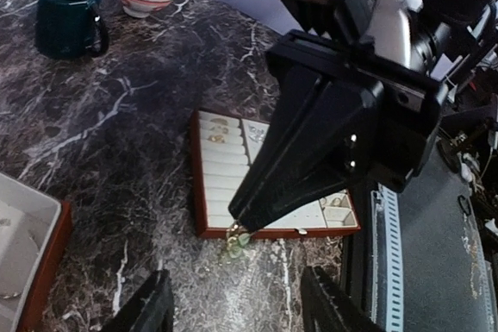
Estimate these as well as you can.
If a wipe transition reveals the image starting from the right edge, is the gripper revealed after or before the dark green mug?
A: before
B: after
A
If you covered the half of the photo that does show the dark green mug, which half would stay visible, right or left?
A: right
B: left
A
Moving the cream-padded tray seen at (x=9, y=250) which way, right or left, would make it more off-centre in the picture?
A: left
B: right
A
